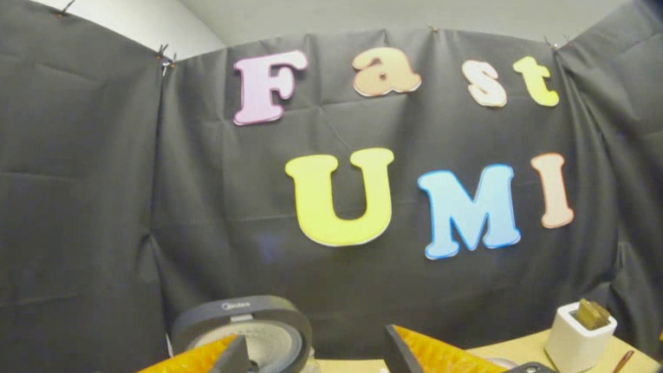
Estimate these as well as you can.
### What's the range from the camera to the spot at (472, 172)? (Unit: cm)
86.7 cm.

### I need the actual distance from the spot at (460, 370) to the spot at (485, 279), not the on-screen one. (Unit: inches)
About 35.6 in.

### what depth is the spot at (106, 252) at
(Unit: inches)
It's about 25.7 in away.

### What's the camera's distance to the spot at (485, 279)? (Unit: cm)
80.0 cm from the camera.

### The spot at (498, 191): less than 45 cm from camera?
no

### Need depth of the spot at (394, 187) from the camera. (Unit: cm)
I'd say 87.7 cm.

